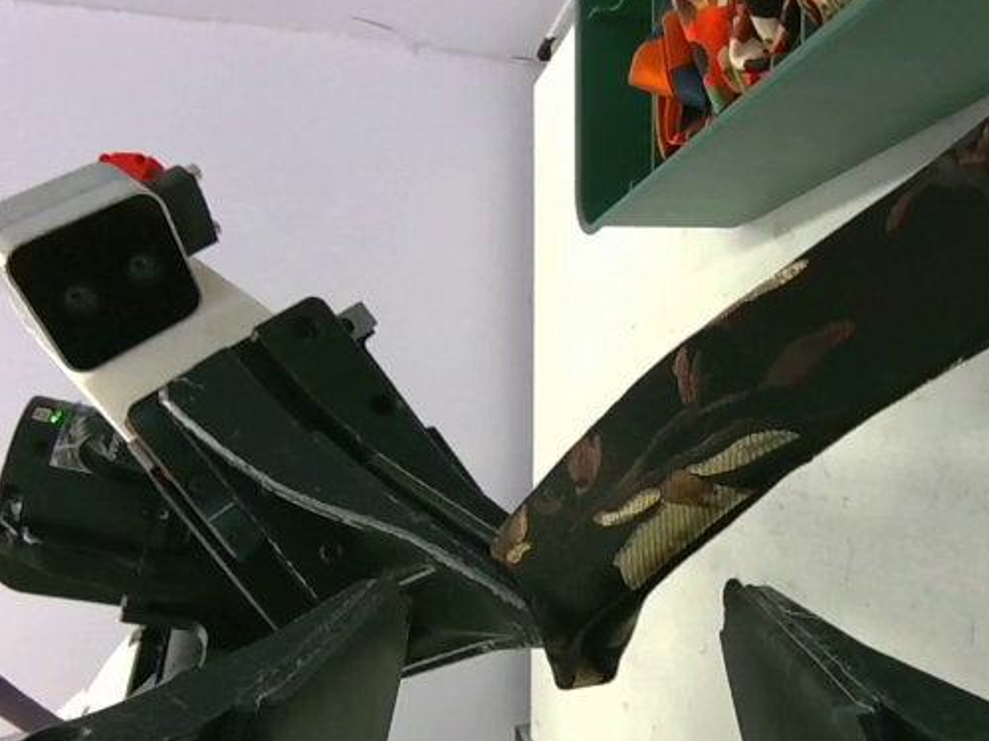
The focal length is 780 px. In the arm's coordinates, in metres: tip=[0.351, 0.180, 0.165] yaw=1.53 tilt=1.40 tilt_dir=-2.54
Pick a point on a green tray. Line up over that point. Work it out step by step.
Green tray: pixel (908, 58)
Where the gripper would land: (551, 561)
Offset right in the image: about -0.032 m (measured in the arm's xy plane; from this camera angle, the point appears right of the landing spot)
Offset up in the image: about 0.136 m
Image right, in the arm's axes = (cos(yaw), sin(yaw)) = (cos(1.53), sin(1.53)) = (0.041, 0.999)
Image up, in the arm's axes = (-sin(yaw), cos(yaw)) = (-0.999, 0.041)
Move = offset right * image right + offset up * image up = -0.032 * (0.041, 0.999) + 0.136 * (-0.999, 0.041) = (-0.137, -0.026) m
New position = tip + move = (0.351, 0.180) + (-0.137, -0.026) = (0.214, 0.154) m
Length of the move = sqrt((-0.137)^2 + (-0.026)^2) = 0.139 m
Already lined up (within 0.02 m)? 0.139 >= 0.02, so no
